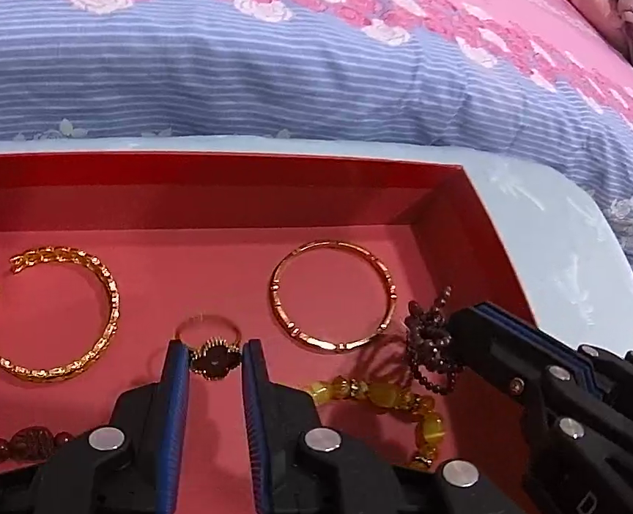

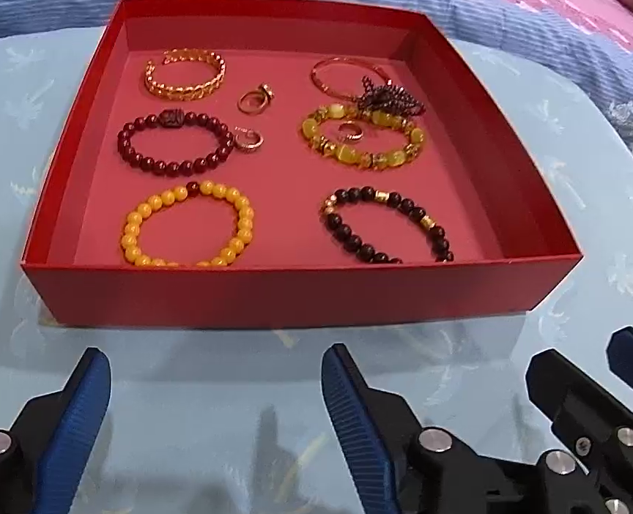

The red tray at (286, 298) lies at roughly 17.4 centimeters from the camera.
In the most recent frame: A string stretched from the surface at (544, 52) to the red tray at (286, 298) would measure 47.8 centimeters.
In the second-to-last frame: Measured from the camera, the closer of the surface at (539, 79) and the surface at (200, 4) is the surface at (200, 4).
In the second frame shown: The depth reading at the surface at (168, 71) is 29.5 centimeters.
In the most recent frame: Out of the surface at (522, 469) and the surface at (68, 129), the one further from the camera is the surface at (68, 129).
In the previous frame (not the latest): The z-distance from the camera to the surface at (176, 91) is 24.6 centimeters.
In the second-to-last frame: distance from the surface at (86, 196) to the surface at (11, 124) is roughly 12.4 centimeters
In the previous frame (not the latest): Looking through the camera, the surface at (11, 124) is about 22.1 centimeters away.
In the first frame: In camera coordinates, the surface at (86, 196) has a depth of 16.2 centimeters.
